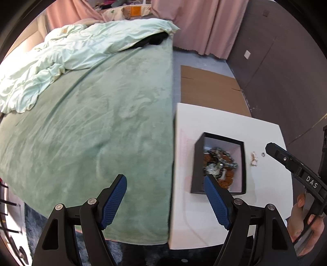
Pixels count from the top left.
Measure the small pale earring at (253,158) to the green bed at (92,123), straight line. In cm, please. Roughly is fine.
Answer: 45 centimetres
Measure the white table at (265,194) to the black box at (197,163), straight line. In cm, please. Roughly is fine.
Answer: 24 centimetres
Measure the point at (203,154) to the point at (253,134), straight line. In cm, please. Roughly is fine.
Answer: 24 centimetres
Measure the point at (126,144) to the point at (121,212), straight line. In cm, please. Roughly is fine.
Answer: 15 centimetres
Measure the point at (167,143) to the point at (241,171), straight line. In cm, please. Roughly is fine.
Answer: 18 centimetres
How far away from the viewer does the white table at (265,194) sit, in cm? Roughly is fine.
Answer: Maybe 24 centimetres.
